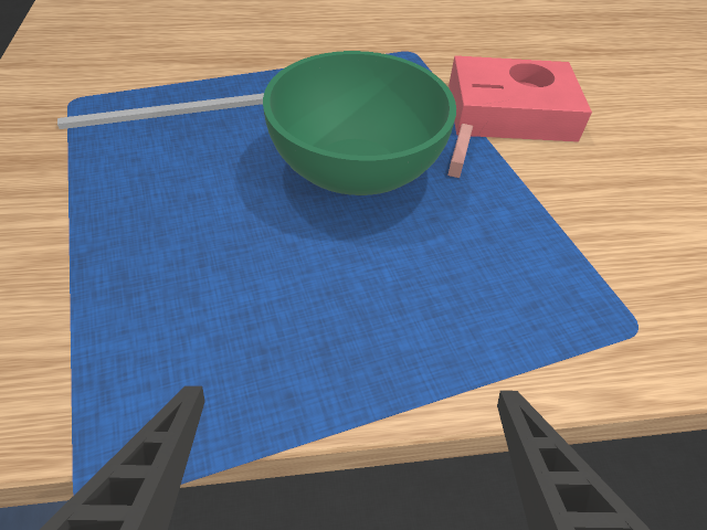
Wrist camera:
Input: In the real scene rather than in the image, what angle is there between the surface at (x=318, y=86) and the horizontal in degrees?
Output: 72
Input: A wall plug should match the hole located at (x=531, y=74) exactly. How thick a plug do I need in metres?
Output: 0.038
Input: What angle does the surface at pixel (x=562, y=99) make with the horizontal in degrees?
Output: 0
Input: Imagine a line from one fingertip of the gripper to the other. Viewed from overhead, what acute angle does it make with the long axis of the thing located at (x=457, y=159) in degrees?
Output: 74
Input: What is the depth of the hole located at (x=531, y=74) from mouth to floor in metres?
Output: 0.018
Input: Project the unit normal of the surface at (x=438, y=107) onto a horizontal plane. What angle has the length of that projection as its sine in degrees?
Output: 80
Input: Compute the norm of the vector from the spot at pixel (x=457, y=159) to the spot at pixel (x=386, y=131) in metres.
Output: 0.063
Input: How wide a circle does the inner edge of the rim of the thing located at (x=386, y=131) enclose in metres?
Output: 0.122
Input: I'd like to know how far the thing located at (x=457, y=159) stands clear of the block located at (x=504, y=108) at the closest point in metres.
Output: 0.004
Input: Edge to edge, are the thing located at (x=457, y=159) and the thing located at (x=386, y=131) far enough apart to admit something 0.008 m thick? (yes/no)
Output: yes
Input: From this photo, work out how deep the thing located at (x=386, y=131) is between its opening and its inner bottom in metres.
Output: 0.055
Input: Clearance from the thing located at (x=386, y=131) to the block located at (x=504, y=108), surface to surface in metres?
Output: 0.034
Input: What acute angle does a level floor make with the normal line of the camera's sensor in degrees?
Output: 50
